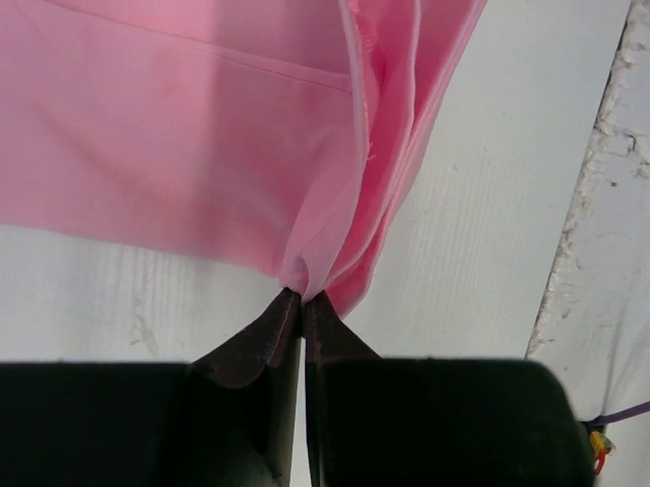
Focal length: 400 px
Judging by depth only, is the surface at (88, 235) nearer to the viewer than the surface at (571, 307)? Yes.
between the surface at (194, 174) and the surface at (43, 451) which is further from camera surface at (194, 174)
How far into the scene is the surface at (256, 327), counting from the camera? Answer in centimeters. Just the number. 10.1
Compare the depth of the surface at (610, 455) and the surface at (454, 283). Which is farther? surface at (610, 455)
